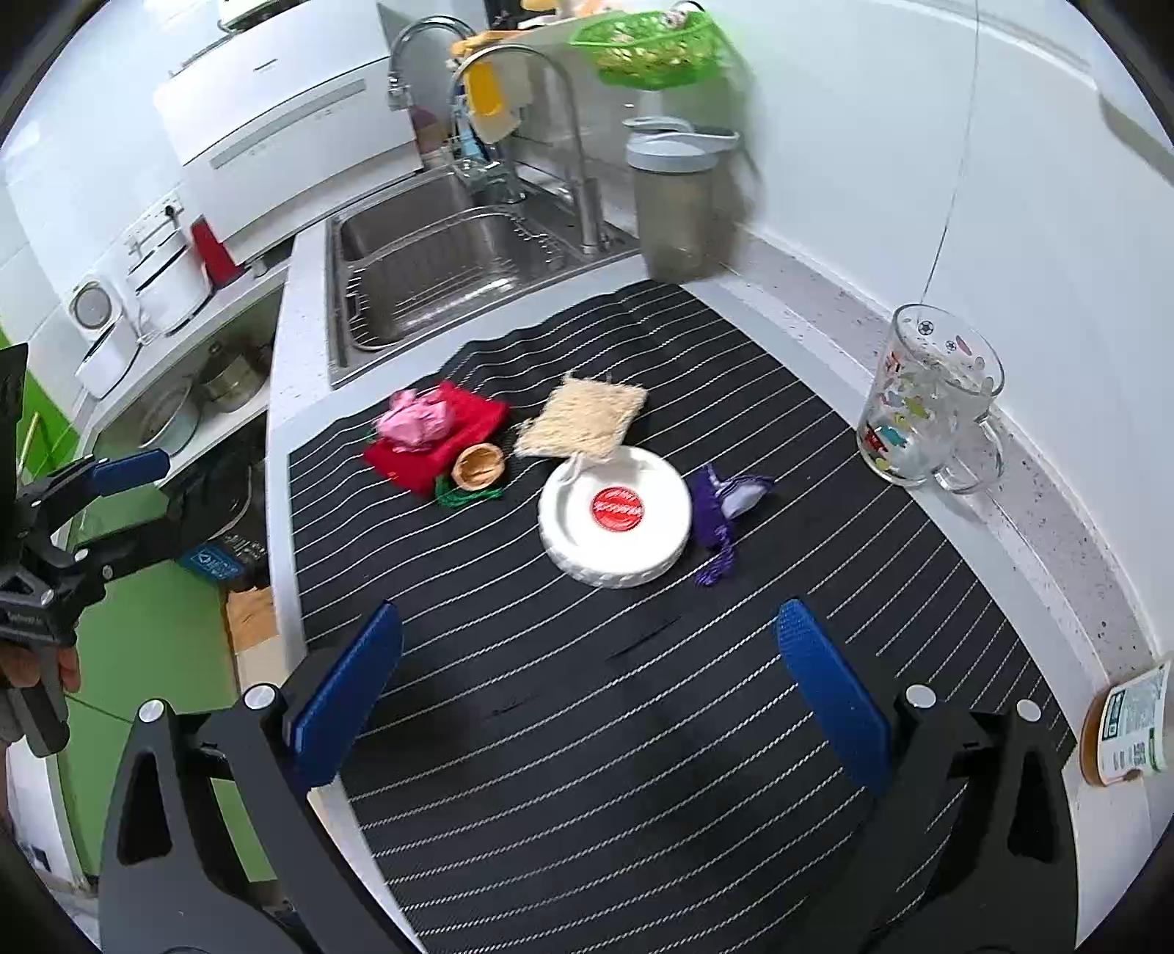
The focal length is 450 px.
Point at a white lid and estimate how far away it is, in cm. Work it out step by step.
Position in the image: (615, 516)
Endpoints: (542, 539), (689, 499)
Apparent size = sqrt((689 - 542)^2 + (539 - 499)^2) = 152 px
True size: about 9.4 cm
Depth = focal length * true size / apparent size = 450 * 9.4 / 152 = 27.8 cm
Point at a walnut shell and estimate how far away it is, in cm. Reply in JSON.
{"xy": [479, 464], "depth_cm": 32.4}
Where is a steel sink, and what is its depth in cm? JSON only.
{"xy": [441, 250], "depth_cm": 67.3}
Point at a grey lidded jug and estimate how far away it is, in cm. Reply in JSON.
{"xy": [676, 206], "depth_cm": 36.8}
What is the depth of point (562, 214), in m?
0.593
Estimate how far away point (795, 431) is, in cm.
31.8
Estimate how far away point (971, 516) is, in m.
0.252
